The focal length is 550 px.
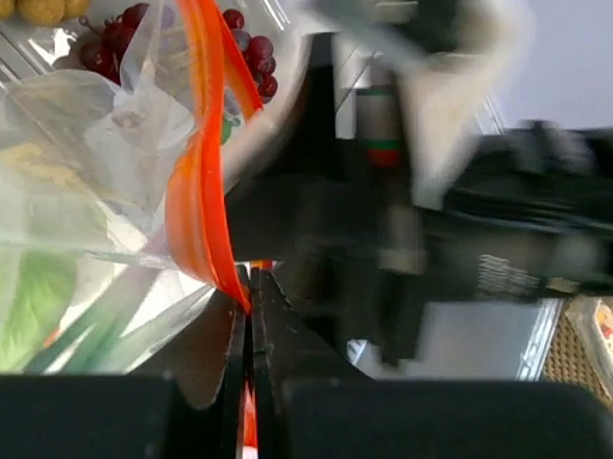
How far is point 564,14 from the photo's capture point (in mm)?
680

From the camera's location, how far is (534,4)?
2.249ft

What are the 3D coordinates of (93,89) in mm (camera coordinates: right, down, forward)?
(-136, -90, 337)

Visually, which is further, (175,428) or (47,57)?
(47,57)

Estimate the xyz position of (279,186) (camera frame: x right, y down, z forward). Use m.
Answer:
(-0.010, -0.015, 0.194)

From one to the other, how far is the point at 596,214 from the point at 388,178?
0.194 ft

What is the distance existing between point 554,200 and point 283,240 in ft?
0.288

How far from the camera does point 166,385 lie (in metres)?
0.034

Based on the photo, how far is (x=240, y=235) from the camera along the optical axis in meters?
0.203

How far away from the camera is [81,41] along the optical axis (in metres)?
0.371

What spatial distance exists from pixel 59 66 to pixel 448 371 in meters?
0.610

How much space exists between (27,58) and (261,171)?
24.7cm

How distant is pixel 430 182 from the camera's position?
157 mm

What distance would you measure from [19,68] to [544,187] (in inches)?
13.00

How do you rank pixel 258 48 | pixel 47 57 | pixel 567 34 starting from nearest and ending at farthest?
1. pixel 47 57
2. pixel 258 48
3. pixel 567 34

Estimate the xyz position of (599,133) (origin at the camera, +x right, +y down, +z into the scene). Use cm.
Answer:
(9.4, -3.1, 18.2)

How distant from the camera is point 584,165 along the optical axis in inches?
6.73

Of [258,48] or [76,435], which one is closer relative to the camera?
[76,435]

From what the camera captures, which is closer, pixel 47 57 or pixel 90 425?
pixel 90 425

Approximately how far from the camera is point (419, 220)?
0.533 ft

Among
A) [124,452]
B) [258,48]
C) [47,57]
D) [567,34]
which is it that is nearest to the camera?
[124,452]

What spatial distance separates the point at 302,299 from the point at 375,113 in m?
0.064

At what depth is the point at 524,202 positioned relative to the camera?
16.3 centimetres
